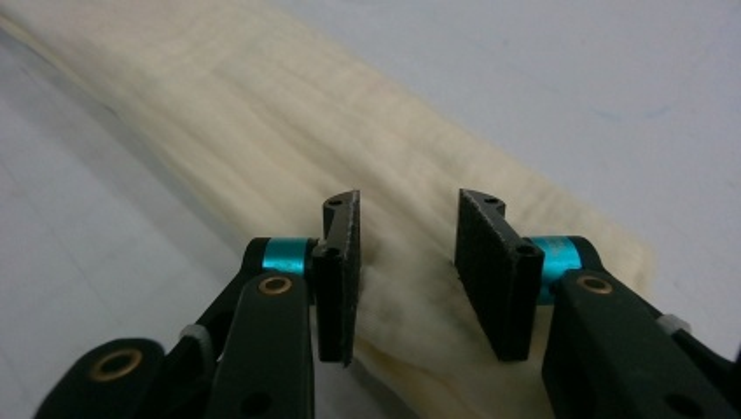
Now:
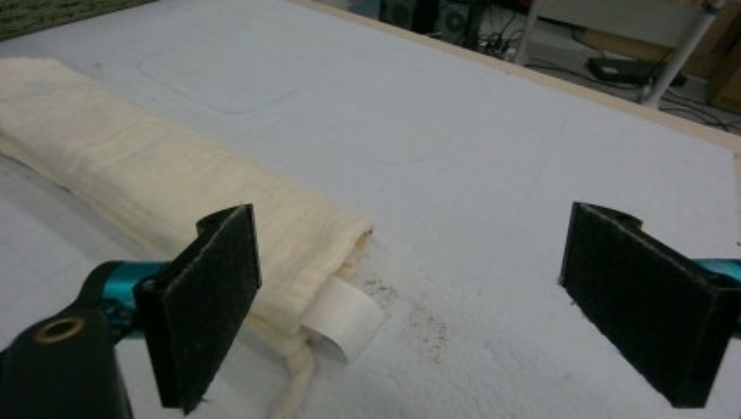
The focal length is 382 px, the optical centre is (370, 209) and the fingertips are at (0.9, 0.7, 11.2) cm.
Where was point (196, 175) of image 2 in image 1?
[330, 116]
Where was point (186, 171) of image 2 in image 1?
[311, 107]
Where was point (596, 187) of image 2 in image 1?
out of view
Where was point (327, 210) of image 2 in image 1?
[571, 208]
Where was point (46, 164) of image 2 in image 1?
[77, 71]
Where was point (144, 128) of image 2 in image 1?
[230, 15]
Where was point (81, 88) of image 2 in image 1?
out of view
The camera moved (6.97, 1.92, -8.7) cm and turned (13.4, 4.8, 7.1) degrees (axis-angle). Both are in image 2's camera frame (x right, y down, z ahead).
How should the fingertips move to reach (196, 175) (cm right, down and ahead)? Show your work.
Same point in image 1: (330, 116)
Lens distortion: small
Corrected for the turn = (330, 116) rotated by (-13.4, -4.8, -7.1) degrees = (293, 214)
Shift in x = 293 - 196 = 97 px
Pixels from centre = 293 - 370 = -77 px
Depth = (focal length * move right - pixels from centre * move ahead) / shift = (382 * 6.97 - (-77) * (-8.7)) / 97 = (2662.54 - 669.9) / 97 = 1992.64 / 97 = 20.5 cm
Right of the camera = (x - centre x) * depth / focal length = (196 - 370) * 20.5 / 382 = -9.3 cm
Down from the camera = (y - centre y) * depth / focal length = (175 - 209) * 20.5 / 382 = -1.8 cm
Offset = (right, down, depth) - fingertips = (-9.3, -1.8, 20.5) - (0.9, 0.7, 11.2) = (-10.2, -2.5, 9.3) cm
If I closed now, would that point be between the fingertips? no
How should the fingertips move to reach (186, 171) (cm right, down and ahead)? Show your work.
Same point in image 1: (311, 107)
Lens distortion: small
Corrected for the turn = (311, 107) rotated by (-13.4, -4.8, -7.1) degrees = (274, 207)
Shift in x = 274 - 186 = 88 px
Pixels from centre = 274 - 370 = -96 px
Depth = (focal length * move right - pixels from centre * move ahead) / shift = (382 * 6.97 - (-96) * (-8.7)) / 88 = (2662.54 - 835.2) / 88 = 1827.34 / 88 = 20.8 cm
Right of the camera = (x - centre x) * depth / focal length = (186 - 370) * 20.8 / 382 = -10.0 cm
Down from the camera = (y - centre y) * depth / focal length = (171 - 209) * 20.8 / 382 = -2.1 cm
Offset = (right, down, depth) - fingertips = (-10.0, -2.1, 20.8) - (0.9, 0.7, 11.2) = (-10.9, -2.8, 9.6) cm
If I closed now, would that point be between the fingertips? no
